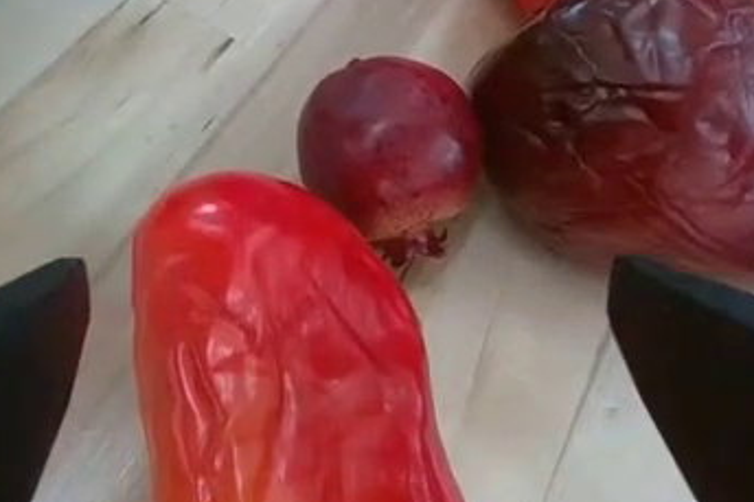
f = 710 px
If you cut out the wrinkled dark red fruit seen at 663,117 and the small dark red fruit seen at 393,152 and pasted them in a row keeping their left-to-right order, which would be leftmost, the small dark red fruit seen at 393,152 or the wrinkled dark red fruit seen at 663,117?
Options: the wrinkled dark red fruit | the small dark red fruit
the small dark red fruit
If you packed items into a bag while scanning the picture left to right, would the wrinkled dark red fruit seen at 663,117 go in after the small dark red fruit seen at 393,152?
Options: yes | no
yes
Which of the small dark red fruit seen at 393,152 or the shiny red pepper seen at 290,378 survives longer if the picture is cropped upward from its bottom?
Options: the small dark red fruit | the shiny red pepper
the small dark red fruit
